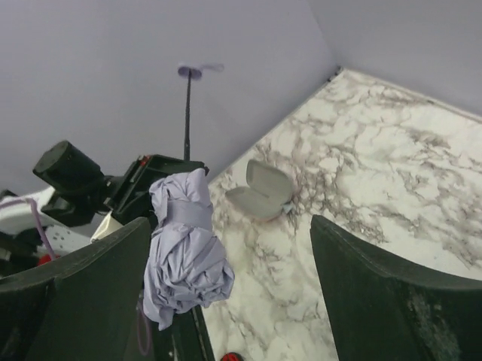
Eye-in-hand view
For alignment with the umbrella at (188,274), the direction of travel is left.
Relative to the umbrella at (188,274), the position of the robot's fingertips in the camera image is higher.
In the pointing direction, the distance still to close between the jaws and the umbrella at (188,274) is 29mm.
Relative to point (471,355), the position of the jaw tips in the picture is higher.
